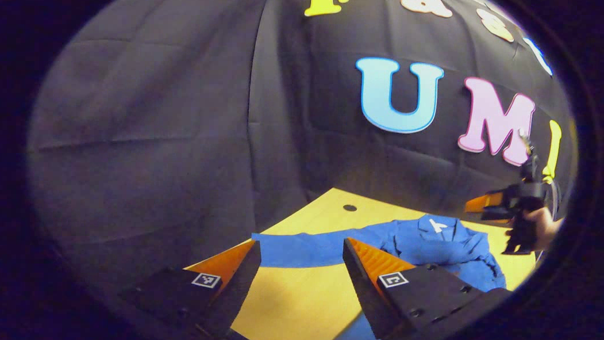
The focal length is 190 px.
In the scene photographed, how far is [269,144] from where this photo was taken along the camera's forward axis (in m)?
0.741

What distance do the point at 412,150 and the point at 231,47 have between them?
31.53 inches

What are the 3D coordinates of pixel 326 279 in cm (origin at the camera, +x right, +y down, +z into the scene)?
(4.5, 23.5, 28.6)

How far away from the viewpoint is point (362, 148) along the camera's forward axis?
0.667 meters

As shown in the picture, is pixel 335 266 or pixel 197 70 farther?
pixel 197 70

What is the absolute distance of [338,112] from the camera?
669mm

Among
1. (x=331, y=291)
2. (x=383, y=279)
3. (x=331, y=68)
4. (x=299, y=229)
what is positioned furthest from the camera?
(x=331, y=68)

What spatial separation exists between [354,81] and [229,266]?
0.705m

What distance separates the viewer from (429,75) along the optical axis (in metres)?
0.430

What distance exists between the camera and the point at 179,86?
0.434 meters

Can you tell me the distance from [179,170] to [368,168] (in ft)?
2.227

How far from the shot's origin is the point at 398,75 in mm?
493

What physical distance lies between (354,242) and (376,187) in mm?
605

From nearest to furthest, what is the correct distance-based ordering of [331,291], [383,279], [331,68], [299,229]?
[383,279] < [331,291] < [299,229] < [331,68]

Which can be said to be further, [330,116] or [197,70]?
[330,116]

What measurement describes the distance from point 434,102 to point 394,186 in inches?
15.11

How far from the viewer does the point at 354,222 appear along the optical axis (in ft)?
1.649

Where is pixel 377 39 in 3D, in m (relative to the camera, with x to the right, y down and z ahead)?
(0.282, -0.538, 0.469)

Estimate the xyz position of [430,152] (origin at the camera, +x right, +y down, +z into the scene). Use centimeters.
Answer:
(45.2, -6.4, 53.2)

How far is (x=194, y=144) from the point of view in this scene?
1.724 ft

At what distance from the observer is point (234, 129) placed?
61.9 centimetres

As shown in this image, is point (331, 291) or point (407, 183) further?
point (407, 183)

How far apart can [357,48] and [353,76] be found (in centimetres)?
13.8
